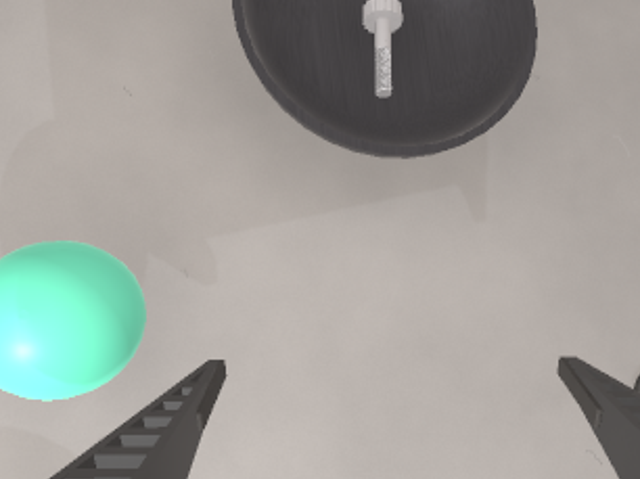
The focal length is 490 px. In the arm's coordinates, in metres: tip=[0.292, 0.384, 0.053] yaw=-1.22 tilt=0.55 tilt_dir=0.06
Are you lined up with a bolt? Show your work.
Bolt: pixel (381, 24)
Going straight down, the gripper lands at: (369, 361)
Gap right in the picture ≈ 0.003 m
Gap up in the picture ≈ 0.120 m
Picture right, in the arm's axes = (cos(yaw), sin(yaw)) = (cos(-1.22), sin(-1.22)) = (0.344, -0.939)
Picture up, in the arm's axes = (-sin(yaw), cos(yaw)) = (0.939, 0.344)
Move = gap right × picture right + gap up × picture up = 0.003 × (0.344, -0.939) + 0.120 × (0.939, 0.344) = (0.114, 0.038) m
Target = tip + move = (0.292, 0.384) + (0.114, 0.038) = (0.406, 0.422) m
Distance to move = √(0.114² + 0.038²) = 0.120 m
Lined up (within 0.02 m)? 0.120 ≥ 0.02, so no
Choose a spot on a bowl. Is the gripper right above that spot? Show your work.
Bowl: pixel (438, 40)
Going straight down, the gripper lands at: (369, 361)
Gap right in the picture ≈ 0.028 m
Gap up in the picture ≈ 0.123 m
Picture right, in the arm's axes = (cos(yaw), sin(yaw)) = (cos(-1.22), sin(-1.22)) = (0.344, -0.939)
Picture up, in the arm's axes = (-sin(yaw), cos(yaw)) = (0.939, 0.344)
Move = gap right × picture right + gap up × picture up = 0.028 × (0.344, -0.939) + 0.123 × (0.939, 0.344) = (0.125, 0.016) m
Target = tip + move = (0.292, 0.384) + (0.125, 0.016) = (0.417, 0.400) m
Distance to move = √(0.125² + 0.016²) = 0.126 m
Lined up (within 0.02 m)? 0.126 ≥ 0.02, so no
